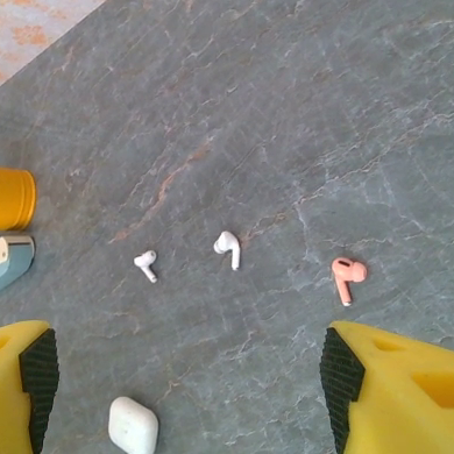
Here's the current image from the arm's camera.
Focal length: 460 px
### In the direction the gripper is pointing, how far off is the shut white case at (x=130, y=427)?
21 cm

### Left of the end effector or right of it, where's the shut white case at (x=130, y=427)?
left

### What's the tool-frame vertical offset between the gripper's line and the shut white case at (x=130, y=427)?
33 cm down

